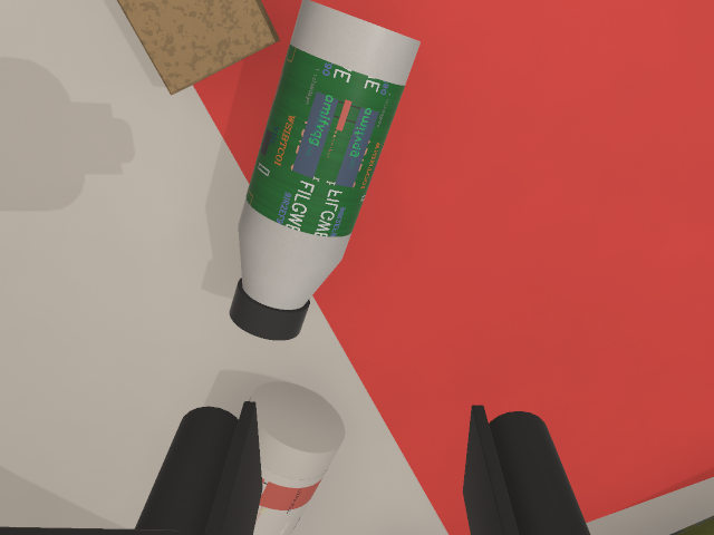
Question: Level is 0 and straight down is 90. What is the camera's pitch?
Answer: roughly 67 degrees

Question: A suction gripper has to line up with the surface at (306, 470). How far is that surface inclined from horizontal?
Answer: roughly 25 degrees

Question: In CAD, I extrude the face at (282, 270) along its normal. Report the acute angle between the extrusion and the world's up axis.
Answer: roughly 19 degrees

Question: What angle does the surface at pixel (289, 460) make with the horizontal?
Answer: roughly 1 degree

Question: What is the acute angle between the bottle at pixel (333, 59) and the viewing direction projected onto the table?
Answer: roughly 22 degrees

